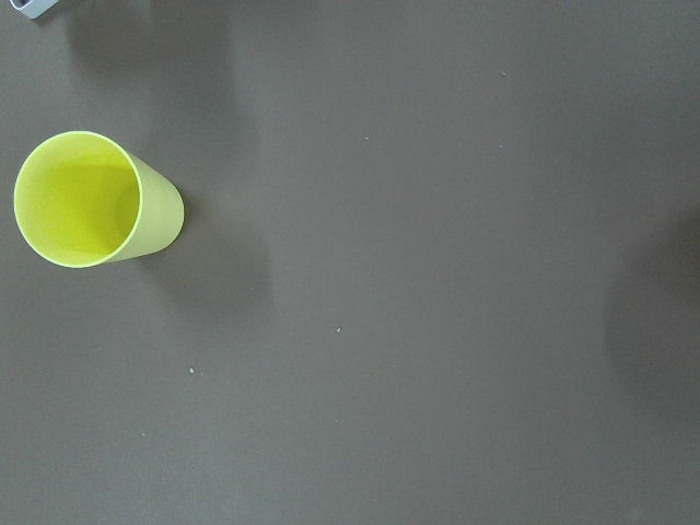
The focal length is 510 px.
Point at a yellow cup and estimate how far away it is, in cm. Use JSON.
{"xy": [92, 200], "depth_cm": 33.6}
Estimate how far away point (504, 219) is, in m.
0.340
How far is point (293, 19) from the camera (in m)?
0.352
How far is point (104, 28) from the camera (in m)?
0.364
